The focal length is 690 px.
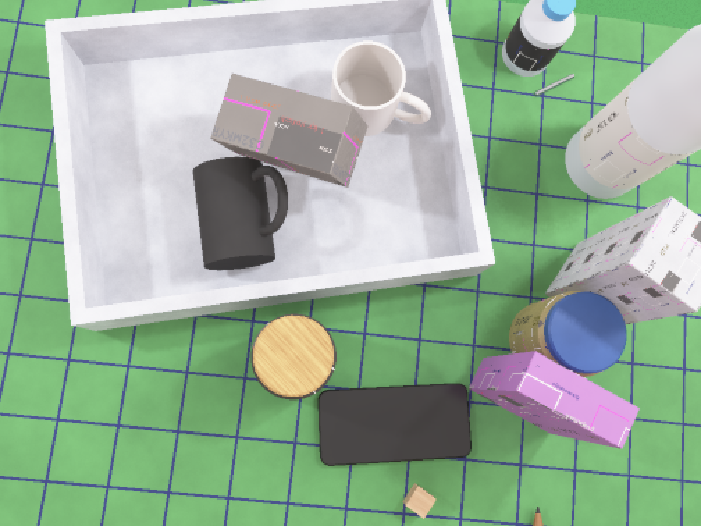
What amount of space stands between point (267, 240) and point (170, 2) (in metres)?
0.309

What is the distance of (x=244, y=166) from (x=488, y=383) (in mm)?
315

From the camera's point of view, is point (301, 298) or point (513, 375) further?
point (301, 298)

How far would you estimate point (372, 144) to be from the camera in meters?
0.758

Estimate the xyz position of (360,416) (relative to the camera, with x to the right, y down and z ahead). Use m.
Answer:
(0.011, 0.156, 0.703)

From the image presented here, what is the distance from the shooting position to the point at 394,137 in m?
0.761

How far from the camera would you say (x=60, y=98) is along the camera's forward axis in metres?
0.670

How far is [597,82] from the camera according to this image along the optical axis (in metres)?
0.791

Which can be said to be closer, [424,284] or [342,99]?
[342,99]

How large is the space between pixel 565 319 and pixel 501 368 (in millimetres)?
74

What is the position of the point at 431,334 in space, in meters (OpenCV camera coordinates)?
(0.086, 0.076, 0.730)

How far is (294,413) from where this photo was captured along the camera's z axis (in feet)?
2.322

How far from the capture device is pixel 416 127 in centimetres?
76.4

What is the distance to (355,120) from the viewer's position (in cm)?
63.1

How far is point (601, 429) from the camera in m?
0.554

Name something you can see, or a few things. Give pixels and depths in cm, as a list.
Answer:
- mug [237,212]: 66.4 cm
- jar [294,356]: 60.5 cm
- box [650,263]: 54.8 cm
- phone [394,423]: 70.4 cm

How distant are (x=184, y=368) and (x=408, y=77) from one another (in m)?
0.398
